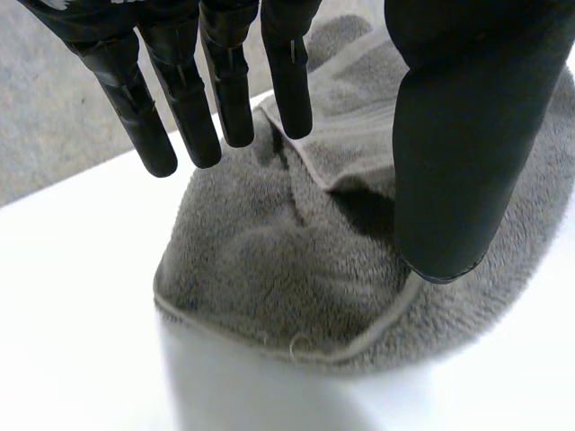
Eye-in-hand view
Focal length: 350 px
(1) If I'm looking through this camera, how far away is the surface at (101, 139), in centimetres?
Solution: 59.5 centimetres
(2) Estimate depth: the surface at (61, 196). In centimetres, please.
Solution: 50.9 centimetres
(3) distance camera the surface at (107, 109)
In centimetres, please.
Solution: 58.2 centimetres
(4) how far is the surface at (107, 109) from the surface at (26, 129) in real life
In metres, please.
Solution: 0.121 metres
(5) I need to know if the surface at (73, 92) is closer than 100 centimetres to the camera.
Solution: Yep
